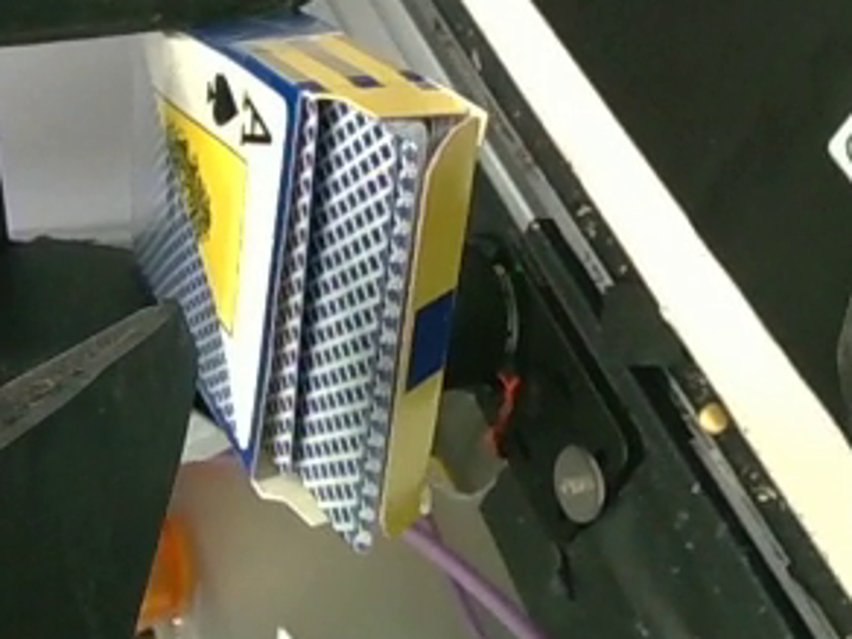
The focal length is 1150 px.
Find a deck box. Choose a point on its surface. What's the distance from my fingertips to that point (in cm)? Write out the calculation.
Where the fingertips would meet: at (515, 327), depth ~ 14.9 cm
Deck box: at (307, 272), depth ~ 17.4 cm
Forward = object depth - fingertip depth = 17.4 - 14.9 = 2.5 cm
Right of the fingertips ~ -3.2 cm
Down from the fingertips ~ -0.5 cm
Distance = sqrt(forward**2 + right**2 + down**2) = sqrt(2.5**2 + (-3.2)**2 + (-0.5)**2) = 4.1 cm
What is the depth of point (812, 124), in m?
0.369
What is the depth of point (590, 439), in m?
0.450
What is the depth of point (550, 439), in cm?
47.0
